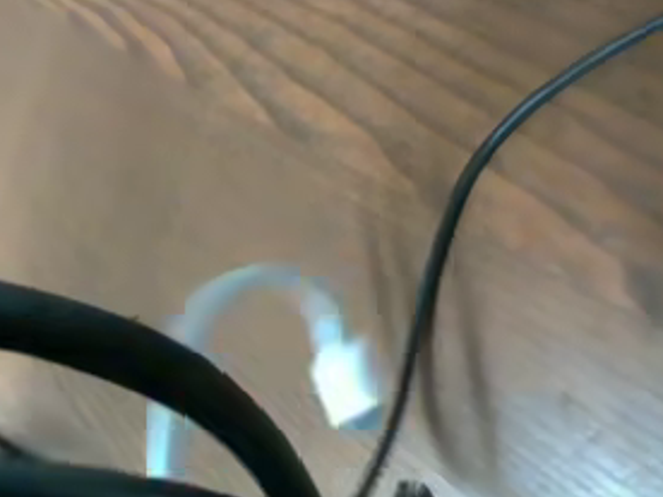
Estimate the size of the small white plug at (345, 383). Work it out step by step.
Actual size ~ 3.2 cm
Edges: (345, 339), (345, 428)
Size in the image = 428 - 339 = 89 px
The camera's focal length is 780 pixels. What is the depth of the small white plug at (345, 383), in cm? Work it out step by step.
Distance = focal length * actual size / size in the image = 780 * 3.2 / 89 = 28.0 cm
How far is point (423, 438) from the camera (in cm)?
26.2
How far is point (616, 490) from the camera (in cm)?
21.7
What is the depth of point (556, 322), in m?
0.23
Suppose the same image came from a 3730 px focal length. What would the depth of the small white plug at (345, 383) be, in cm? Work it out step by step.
Distance = focal length * actual size / size in the image = 3730 * 3.2 / 89 = 134.1 cm
